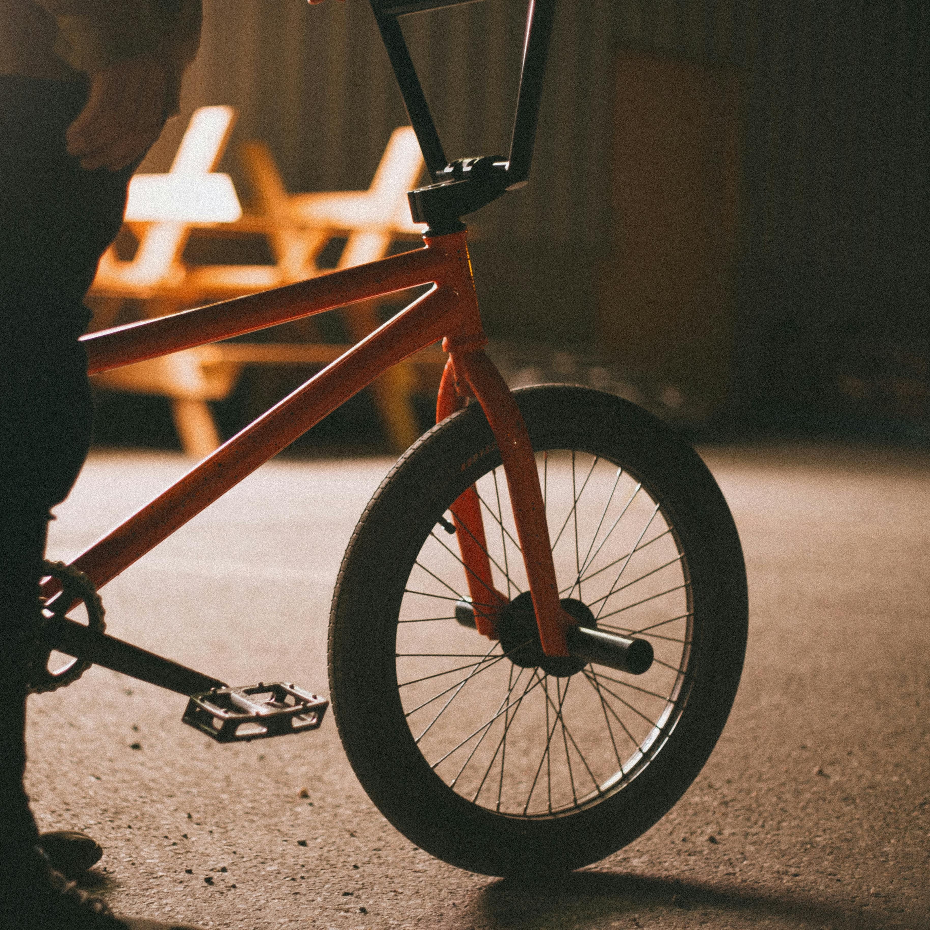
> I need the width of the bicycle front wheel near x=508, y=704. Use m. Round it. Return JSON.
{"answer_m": 0.5}
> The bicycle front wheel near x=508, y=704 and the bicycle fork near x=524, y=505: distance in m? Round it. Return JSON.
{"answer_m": 0.3}
